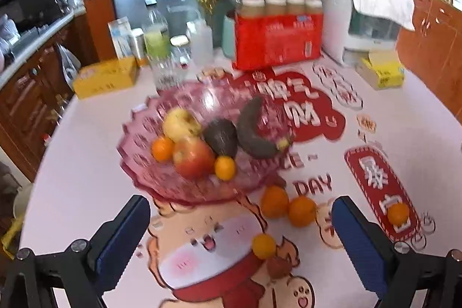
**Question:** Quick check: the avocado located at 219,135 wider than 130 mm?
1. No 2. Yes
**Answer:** 1. No

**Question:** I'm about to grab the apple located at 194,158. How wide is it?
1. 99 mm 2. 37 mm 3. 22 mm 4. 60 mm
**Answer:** 4. 60 mm

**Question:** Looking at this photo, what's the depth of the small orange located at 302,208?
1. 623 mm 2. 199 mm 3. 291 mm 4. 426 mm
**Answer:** 3. 291 mm

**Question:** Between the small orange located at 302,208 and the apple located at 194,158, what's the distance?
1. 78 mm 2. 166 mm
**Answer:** 2. 166 mm

